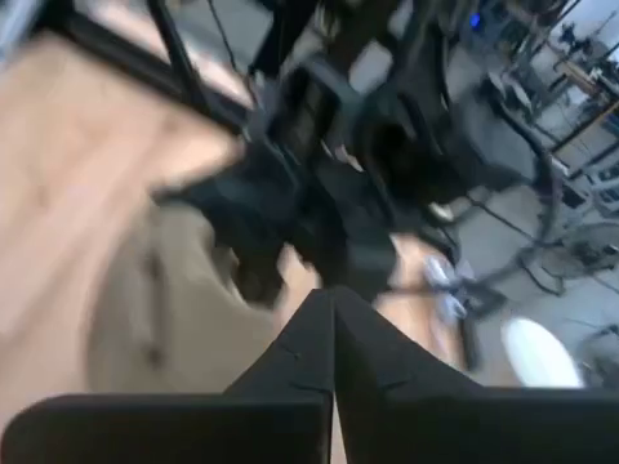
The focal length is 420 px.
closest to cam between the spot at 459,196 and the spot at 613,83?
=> the spot at 459,196
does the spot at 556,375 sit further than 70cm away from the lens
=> no
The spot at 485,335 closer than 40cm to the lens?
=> no
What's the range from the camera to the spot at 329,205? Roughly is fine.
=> approximately 25cm
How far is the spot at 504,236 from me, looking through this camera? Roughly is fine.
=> approximately 309cm
